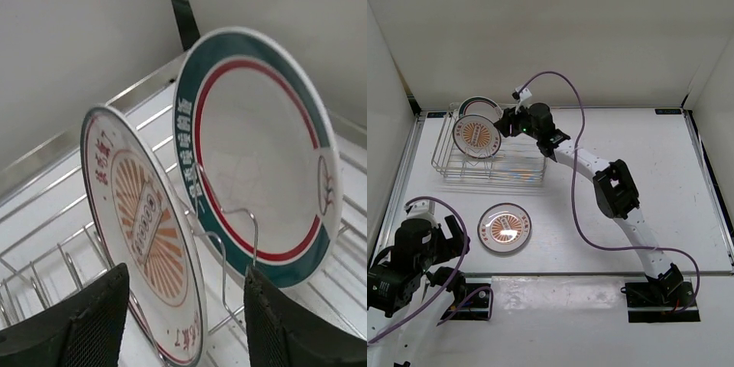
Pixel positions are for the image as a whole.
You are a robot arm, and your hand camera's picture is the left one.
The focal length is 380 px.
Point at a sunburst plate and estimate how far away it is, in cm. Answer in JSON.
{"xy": [139, 231], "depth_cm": 26.9}
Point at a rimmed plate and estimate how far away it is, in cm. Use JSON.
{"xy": [264, 149], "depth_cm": 24.7}
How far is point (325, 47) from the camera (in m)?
0.379
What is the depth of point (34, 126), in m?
0.519
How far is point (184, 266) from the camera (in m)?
0.218
